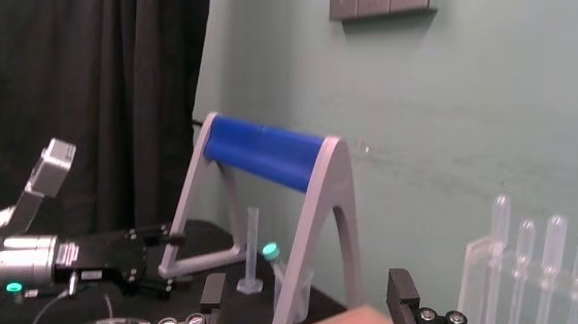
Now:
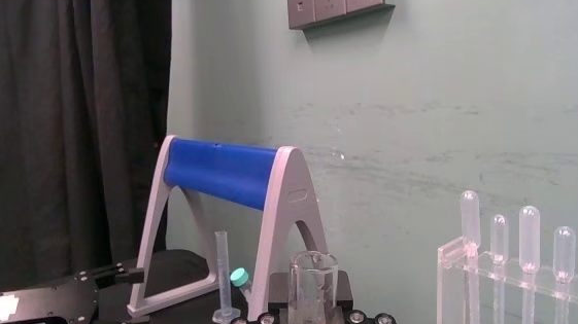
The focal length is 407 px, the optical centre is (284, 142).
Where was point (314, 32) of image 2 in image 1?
[354, 25]
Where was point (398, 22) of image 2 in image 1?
[439, 25]
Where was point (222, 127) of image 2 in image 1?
[249, 106]
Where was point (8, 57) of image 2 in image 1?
[53, 18]
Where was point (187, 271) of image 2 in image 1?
[211, 240]
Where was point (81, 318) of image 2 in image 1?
[134, 271]
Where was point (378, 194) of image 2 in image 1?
[399, 189]
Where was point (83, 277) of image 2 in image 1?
[133, 235]
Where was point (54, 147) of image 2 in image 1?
[88, 110]
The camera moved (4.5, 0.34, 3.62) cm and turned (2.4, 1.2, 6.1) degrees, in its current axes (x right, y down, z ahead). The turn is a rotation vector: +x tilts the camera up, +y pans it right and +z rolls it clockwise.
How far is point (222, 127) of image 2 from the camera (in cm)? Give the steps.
Match in image 1: (249, 106)
Lens distortion: small
With the camera's turn undone = (249, 106) rotated by (-2.4, -1.2, -6.1) degrees = (238, 127)
Parallax in x = 238 - 222 = 16 px
Pixels from centre = 238 - 284 = -46 px
Depth = (focal length * move right - pixels from centre * move ahead) / parallax = (407 * 4.5 - (-46) * 3.62) / 16 = (1831.5 - (-166.52)) / 16 = 1998.02 / 16 = 124.9 cm
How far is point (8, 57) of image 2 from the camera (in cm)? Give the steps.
Match in image 1: (53, 18)
Lens distortion: small
With the camera's turn undone = (53, 18) rotated by (-2.4, -1.2, -6.1) degrees = (33, 61)
Parallax in x = 33 - 8 = 25 px
Pixels from centre = 33 - 284 = -251 px
Depth = (focal length * move right - pixels from centre * move ahead) / parallax = (407 * 4.5 - (-251) * 3.62) / 25 = (1831.5 - (-908.62)) / 25 = 2740.12 / 25 = 109.6 cm
